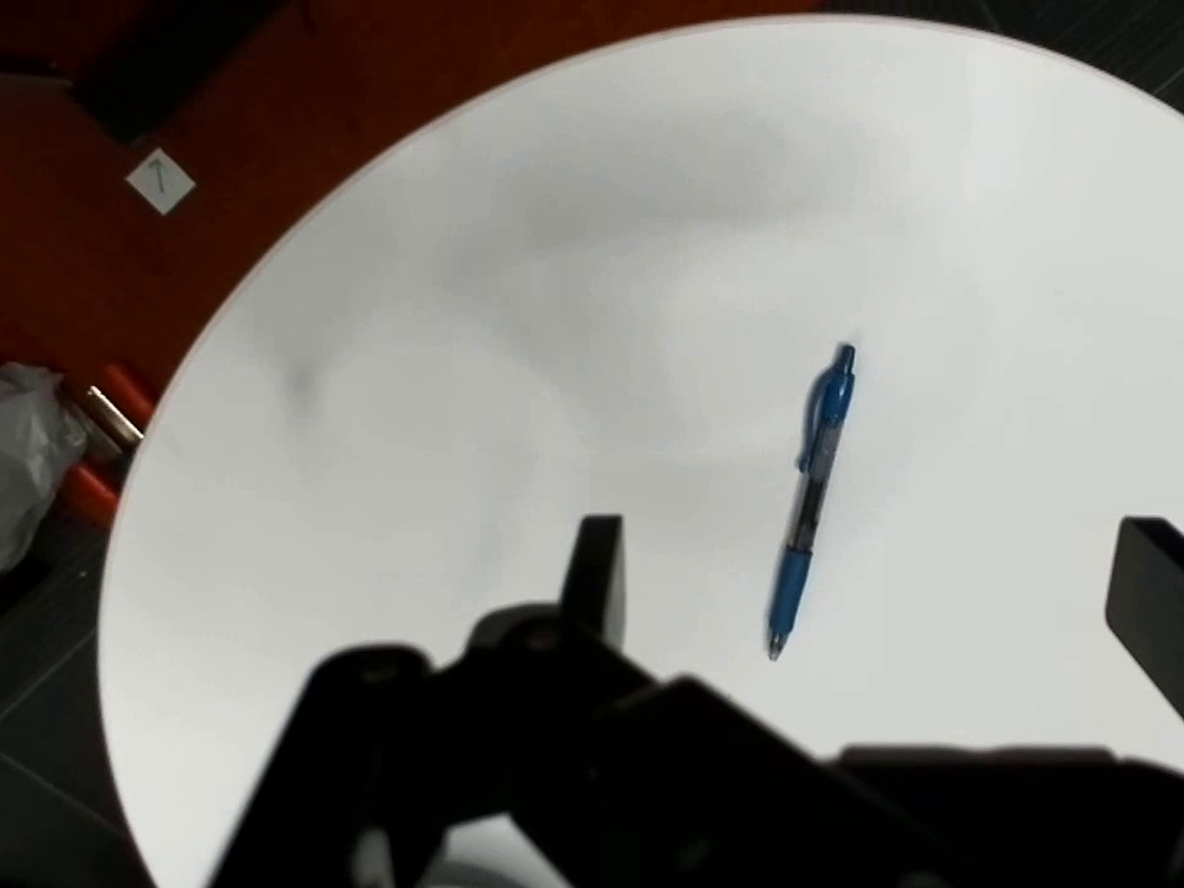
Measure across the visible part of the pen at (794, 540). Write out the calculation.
Real size: about 13.9 cm
Endpoints: (768, 652), (843, 342)
Size in the image = sqrt((843 - 768)^2 + (652 - 342)^2) = 319 px
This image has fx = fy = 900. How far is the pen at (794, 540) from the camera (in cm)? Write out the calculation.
Depth = focal length * real size / size in the image = 900 * 13.9 / 319 = 39.2 cm
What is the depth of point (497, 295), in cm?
34.3
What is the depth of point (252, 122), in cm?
100.2
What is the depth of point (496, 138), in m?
0.325
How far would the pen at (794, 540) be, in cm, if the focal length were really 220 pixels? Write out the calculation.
Depth = focal length * real size / size in the image = 220 * 13.9 / 319 = 9.6 cm
